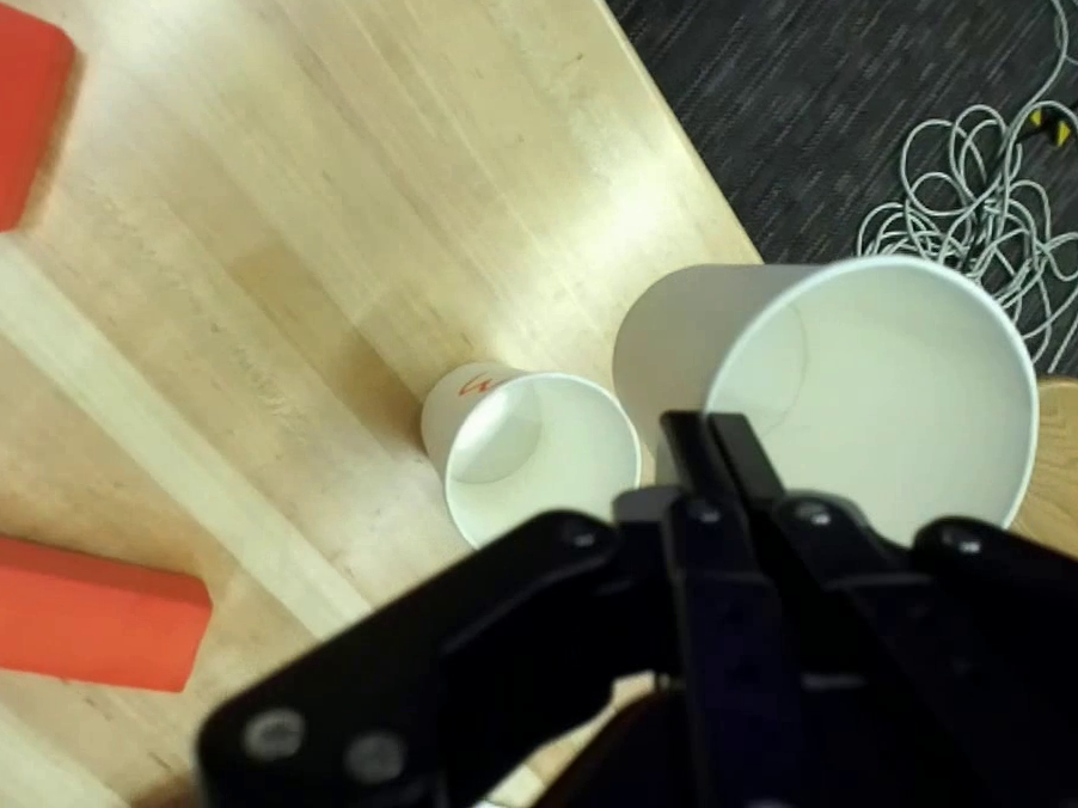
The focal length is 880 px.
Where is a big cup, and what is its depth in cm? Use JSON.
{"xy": [876, 378], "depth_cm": 22.9}
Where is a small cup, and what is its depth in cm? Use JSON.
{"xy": [545, 457], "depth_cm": 39.7}
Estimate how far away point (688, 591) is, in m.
0.10
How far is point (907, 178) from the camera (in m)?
1.75
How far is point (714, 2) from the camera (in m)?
1.53
